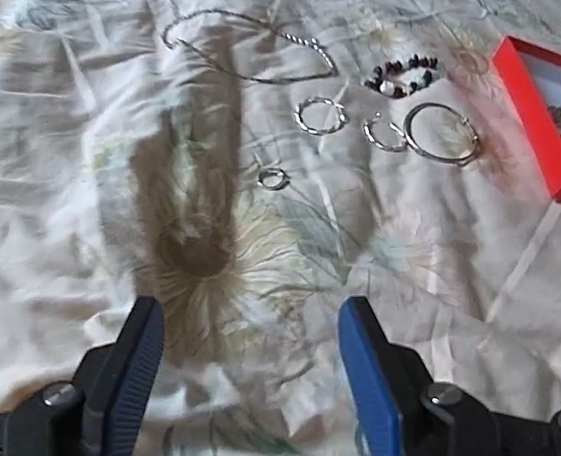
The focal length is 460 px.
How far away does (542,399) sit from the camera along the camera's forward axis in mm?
246

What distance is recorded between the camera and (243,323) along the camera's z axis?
250 mm

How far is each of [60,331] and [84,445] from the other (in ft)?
0.49

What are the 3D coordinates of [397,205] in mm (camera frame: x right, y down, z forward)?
(86, -16, 326)

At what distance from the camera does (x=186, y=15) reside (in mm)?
394

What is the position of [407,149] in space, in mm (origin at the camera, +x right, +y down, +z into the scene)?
(106, -64, 364)

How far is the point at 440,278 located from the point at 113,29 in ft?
1.12

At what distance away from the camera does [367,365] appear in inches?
3.74

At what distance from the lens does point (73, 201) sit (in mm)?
248

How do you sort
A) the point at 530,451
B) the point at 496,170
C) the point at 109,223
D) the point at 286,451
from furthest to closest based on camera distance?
the point at 496,170 > the point at 109,223 > the point at 286,451 > the point at 530,451

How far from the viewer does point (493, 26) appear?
1.783 ft

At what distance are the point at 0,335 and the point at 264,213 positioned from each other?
0.18 m

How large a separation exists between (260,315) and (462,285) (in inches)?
5.43

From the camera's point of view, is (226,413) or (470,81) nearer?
(226,413)

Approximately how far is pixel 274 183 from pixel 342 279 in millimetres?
87

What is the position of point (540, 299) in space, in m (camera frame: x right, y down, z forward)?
(0.195, 0.057, 0.299)

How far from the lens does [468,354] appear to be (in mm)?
254

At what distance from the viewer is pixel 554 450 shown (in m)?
0.07

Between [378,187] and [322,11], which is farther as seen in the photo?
[322,11]

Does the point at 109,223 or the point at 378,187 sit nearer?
the point at 109,223

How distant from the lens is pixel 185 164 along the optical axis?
0.957 ft

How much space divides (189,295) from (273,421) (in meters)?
0.09

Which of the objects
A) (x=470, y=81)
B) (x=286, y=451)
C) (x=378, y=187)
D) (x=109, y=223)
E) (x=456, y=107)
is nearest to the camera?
(x=286, y=451)
